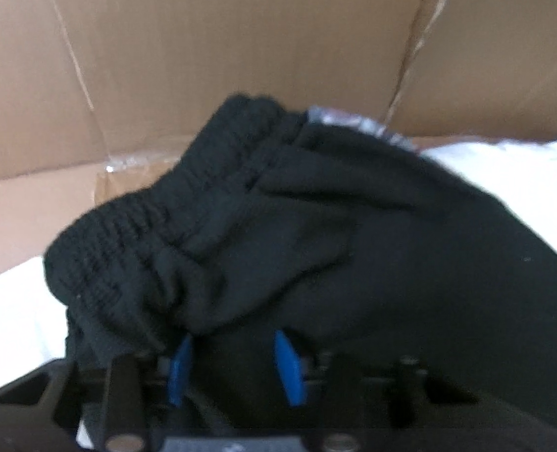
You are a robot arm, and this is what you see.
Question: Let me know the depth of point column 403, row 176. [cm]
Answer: 18.7 cm.

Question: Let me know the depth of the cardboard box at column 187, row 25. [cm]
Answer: 17.8 cm.

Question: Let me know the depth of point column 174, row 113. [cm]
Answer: 23.1 cm.

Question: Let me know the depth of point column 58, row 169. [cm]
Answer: 25.2 cm.

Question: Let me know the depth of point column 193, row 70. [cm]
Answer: 20.5 cm.

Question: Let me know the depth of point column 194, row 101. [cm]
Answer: 22.5 cm.

